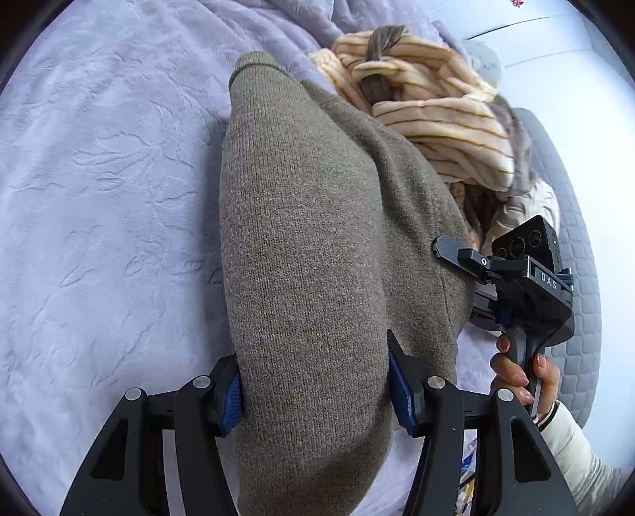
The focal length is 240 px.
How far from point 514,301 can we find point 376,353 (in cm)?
15.7

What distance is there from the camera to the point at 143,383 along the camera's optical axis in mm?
109

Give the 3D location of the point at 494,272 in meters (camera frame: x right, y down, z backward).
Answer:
(0.135, 0.003, -0.149)

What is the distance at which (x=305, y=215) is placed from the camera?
0.096 meters

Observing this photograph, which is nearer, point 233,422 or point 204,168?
point 233,422

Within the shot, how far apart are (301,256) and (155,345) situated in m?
0.108

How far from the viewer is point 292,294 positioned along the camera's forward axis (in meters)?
0.087

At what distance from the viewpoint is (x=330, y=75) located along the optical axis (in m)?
0.242

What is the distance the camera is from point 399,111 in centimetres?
20.8

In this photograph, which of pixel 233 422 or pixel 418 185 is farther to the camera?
pixel 418 185

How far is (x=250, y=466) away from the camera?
7.8 centimetres

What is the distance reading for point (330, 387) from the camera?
3.18 inches

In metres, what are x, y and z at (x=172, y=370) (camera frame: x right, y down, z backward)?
(-0.088, 0.062, -0.121)

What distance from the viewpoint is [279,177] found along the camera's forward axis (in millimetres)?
98

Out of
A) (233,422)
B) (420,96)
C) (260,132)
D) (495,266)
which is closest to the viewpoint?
(233,422)

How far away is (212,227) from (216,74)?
0.155m

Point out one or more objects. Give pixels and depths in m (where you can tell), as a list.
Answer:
- olive-brown knit sweater (301, 222): 0.094 m
- lilac bedspread (99, 198)

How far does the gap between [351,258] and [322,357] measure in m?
0.041
